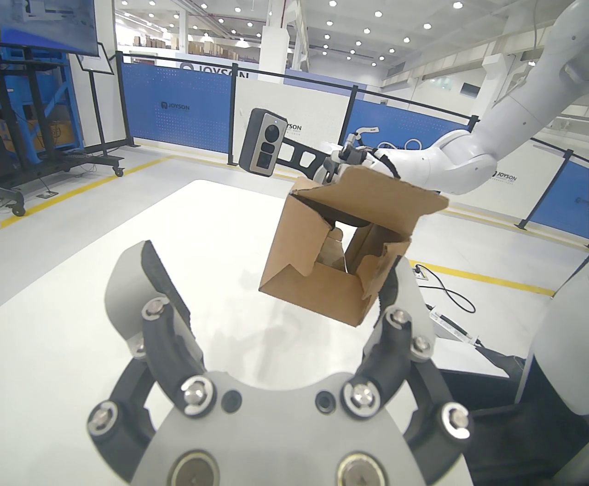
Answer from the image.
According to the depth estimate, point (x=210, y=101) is 2.75 m from the camera.
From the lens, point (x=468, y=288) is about 1.60 m away.
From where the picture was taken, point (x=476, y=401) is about 0.58 m away.
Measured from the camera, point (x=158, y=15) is 3.80 m away.
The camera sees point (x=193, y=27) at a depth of 4.32 m.
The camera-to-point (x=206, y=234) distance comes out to 0.49 m.
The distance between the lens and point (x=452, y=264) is 1.85 m.
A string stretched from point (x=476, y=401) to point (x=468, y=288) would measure 1.34 m.
